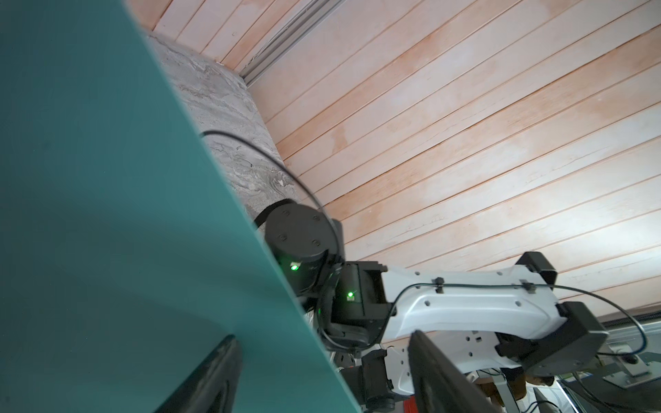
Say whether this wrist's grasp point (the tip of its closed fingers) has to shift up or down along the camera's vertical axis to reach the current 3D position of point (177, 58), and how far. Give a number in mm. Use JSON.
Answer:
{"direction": "up", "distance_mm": 341}

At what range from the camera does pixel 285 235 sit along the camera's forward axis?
0.187 meters

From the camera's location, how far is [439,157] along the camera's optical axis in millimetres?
633

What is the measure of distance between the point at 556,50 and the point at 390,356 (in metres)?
0.723

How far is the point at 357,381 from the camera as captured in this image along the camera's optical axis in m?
0.451

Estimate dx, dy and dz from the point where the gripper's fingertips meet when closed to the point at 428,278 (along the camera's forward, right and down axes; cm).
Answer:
(16.2, 11.7, 1.8)

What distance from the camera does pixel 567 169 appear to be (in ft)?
1.837

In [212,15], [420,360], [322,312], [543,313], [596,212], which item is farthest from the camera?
[596,212]

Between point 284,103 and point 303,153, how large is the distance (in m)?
0.154

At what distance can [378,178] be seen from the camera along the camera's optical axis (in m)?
0.691

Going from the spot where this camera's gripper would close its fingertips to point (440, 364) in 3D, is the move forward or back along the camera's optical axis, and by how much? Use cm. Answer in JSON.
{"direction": "back", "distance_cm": 2.1}

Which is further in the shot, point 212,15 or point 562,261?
point 562,261

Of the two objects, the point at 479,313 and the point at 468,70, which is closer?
the point at 479,313

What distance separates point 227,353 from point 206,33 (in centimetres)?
65.7

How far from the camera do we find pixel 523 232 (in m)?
0.611

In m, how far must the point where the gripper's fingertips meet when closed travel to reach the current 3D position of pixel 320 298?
0.116

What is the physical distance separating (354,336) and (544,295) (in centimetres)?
21.0

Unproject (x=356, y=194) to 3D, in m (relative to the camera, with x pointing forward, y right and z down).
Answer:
(0.718, 0.100, -0.051)

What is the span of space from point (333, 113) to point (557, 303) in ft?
2.010

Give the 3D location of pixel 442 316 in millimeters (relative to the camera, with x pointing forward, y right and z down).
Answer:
(244, 125, 103)

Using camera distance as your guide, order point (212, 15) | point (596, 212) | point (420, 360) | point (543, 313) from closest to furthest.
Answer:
point (420, 360) → point (543, 313) → point (212, 15) → point (596, 212)

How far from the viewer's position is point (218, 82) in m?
0.559

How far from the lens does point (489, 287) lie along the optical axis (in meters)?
0.251

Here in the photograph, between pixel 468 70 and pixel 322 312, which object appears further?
pixel 468 70

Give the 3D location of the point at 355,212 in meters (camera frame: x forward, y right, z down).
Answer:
(0.730, 0.097, 0.002)

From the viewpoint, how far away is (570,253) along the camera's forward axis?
59.1cm

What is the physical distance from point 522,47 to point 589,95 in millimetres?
179
